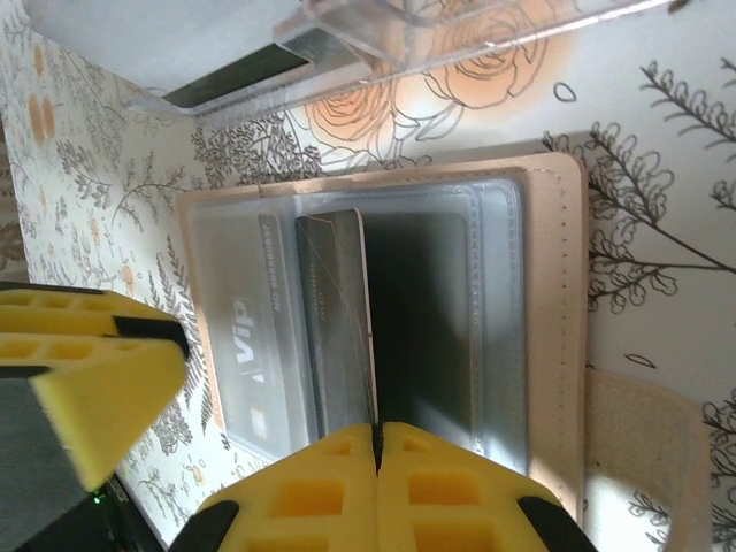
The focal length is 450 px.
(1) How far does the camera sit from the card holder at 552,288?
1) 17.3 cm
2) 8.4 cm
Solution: 2) 8.4 cm
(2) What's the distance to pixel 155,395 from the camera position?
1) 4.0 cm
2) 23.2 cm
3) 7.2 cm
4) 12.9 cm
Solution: 4) 12.9 cm
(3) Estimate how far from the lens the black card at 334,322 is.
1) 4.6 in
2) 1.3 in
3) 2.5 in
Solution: 1) 4.6 in
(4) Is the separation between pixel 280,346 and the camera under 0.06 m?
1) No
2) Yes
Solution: 1) No
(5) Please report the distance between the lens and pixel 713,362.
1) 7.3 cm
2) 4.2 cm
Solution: 1) 7.3 cm
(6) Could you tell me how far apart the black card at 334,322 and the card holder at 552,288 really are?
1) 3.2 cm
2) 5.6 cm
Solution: 2) 5.6 cm
